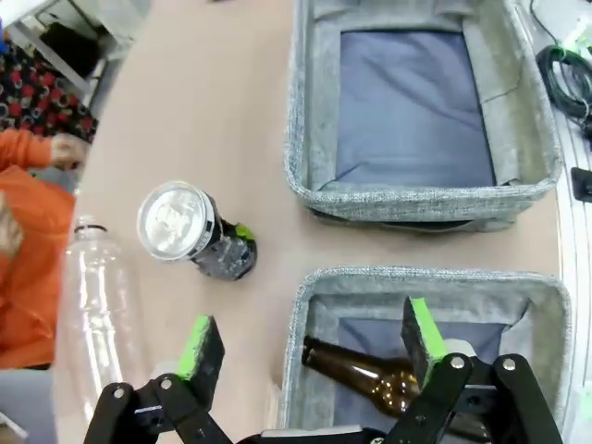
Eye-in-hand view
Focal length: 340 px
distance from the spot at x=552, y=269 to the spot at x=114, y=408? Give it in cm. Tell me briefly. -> 37.6 cm or so.
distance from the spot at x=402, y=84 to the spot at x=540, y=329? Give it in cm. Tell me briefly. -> 29.6 cm or so.
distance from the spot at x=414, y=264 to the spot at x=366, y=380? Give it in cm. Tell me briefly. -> 11.9 cm or so.
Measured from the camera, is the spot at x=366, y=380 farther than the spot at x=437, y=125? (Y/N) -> N
